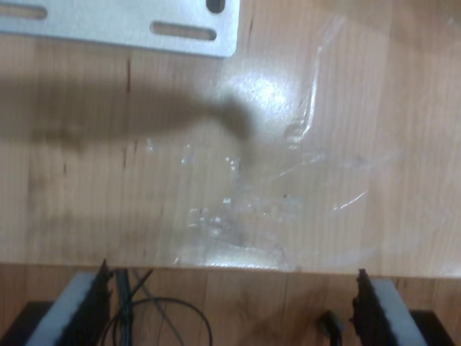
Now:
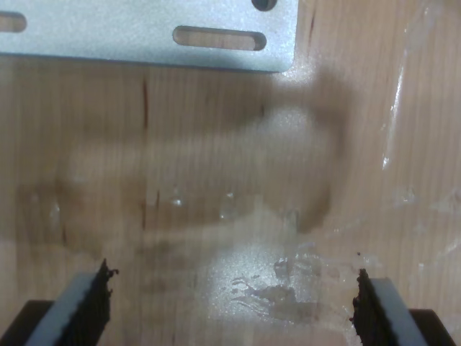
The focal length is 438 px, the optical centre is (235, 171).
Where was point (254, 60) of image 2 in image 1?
[208, 47]
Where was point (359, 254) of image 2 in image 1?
[285, 196]
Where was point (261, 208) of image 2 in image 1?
[212, 158]
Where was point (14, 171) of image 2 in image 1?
[31, 119]
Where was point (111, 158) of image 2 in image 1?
[102, 114]
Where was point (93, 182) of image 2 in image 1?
[88, 131]
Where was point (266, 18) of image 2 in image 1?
[216, 18]
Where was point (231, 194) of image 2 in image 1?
[189, 146]
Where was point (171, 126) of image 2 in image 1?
[147, 93]
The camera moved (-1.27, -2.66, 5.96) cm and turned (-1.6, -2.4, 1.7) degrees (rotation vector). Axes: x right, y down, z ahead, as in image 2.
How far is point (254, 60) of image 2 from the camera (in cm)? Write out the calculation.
Same point in image 1: (208, 47)
Lens distortion: small
Without the rotation = (208, 47) rotated by (1.6, 2.4, -1.7) degrees = (222, 35)
Shift in x = 222 − 254 = -32 px
Pixels from centre = 222 − 235 = -13 px
Depth = (focal length × move right − pixels from centre × move ahead) ÷ shift = (438 × (-1.27) − (-13) × 5.96) ÷ (-32) = (-556.26 − (-77.48)) ÷ (-32) = -478.78 ÷ (-32) = 15.0 cm
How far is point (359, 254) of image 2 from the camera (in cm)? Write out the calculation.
Same point in image 1: (285, 196)
Lens distortion: small
Without the rotation = (285, 196) rotated by (1.6, 2.4, -1.7) degrees = (304, 182)
Shift in y = 182 − 254 = -72 px
Pixels from centre = 182 − 171 = 11 px
Depth = (focal length × move down − pixels from centre × move ahead) ÷ shift = (438 × (-2.66) − 11 × 5.96) ÷ (-72) = (-1165.08 − 65.56) ÷ (-72) = -1230.64 ÷ (-72) = 17.1 cm
